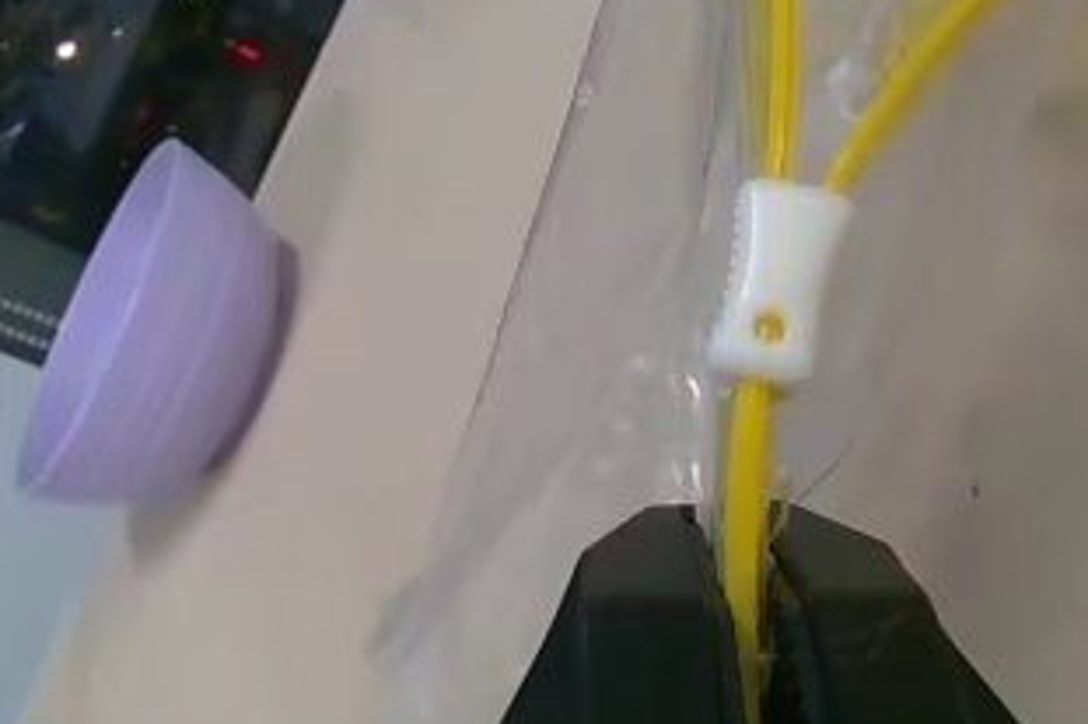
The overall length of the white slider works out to 1.2 centimeters.
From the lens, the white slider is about 8.3 centimeters away.
